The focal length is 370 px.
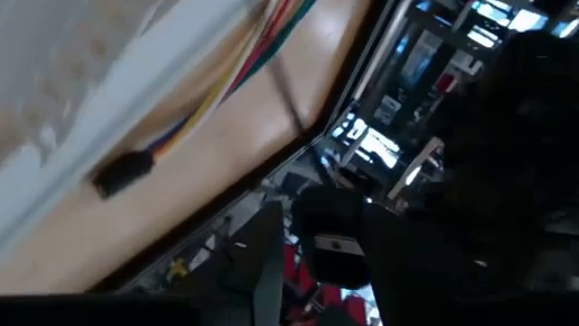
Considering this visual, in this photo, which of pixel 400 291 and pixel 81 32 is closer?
pixel 400 291

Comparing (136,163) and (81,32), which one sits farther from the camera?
(136,163)

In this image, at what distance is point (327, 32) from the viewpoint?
1.414 feet

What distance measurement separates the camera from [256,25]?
293 millimetres

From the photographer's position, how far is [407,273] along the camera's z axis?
0.071 meters

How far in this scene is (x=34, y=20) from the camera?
0.154 metres

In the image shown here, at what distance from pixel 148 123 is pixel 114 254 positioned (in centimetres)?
16.1

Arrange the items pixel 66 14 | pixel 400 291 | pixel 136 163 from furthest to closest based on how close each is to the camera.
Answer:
pixel 136 163 → pixel 66 14 → pixel 400 291

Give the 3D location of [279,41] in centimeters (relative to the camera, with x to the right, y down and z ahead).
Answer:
(-0.9, -11.1, 32.7)

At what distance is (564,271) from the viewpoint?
155 mm

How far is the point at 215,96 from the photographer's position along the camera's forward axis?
0.935 feet

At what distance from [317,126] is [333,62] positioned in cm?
12.1

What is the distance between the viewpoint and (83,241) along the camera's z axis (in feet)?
0.973

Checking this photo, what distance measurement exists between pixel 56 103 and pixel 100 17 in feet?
0.172

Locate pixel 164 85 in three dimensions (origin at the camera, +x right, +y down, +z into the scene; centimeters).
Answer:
(-8.8, -5.4, 25.4)

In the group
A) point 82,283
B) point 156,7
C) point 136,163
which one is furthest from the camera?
point 82,283

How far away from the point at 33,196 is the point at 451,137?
259mm

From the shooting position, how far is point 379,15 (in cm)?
47.5

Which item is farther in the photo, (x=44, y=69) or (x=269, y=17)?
(x=269, y=17)

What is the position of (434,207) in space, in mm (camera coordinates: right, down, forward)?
(75, 23, 188)

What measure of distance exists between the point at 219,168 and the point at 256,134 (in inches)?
2.58

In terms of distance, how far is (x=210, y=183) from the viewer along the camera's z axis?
1.417 ft

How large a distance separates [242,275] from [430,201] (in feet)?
0.497
